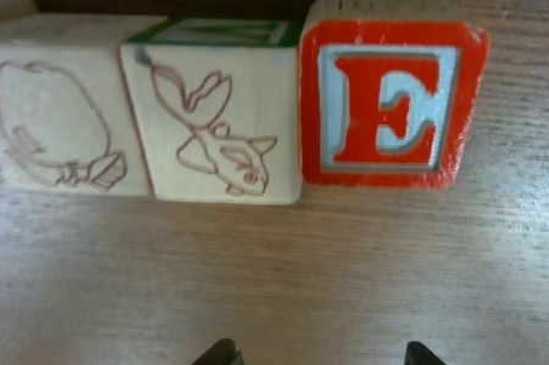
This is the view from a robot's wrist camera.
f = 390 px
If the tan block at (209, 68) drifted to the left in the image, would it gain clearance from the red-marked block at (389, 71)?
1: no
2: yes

2

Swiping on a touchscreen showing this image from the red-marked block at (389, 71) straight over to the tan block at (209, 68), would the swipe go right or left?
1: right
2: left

2

